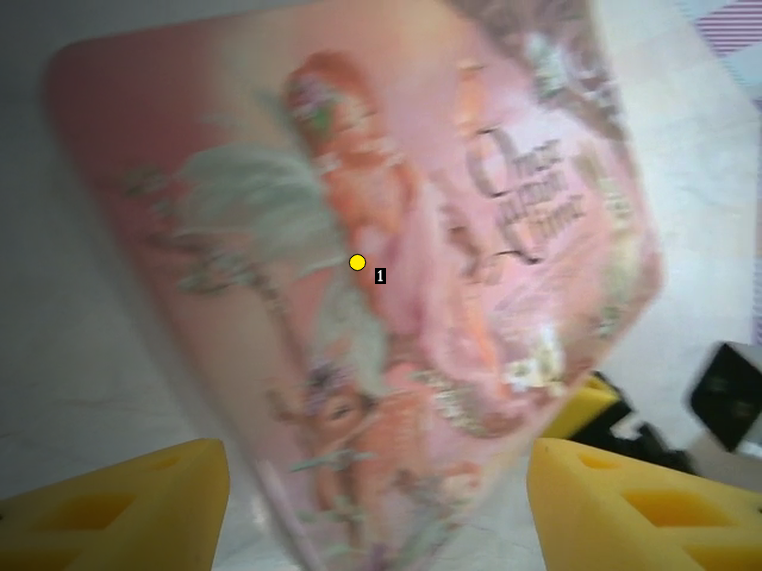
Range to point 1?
14.3 centimetres
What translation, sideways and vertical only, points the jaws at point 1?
Left 0.6 centimetres, up 1.6 centimetres
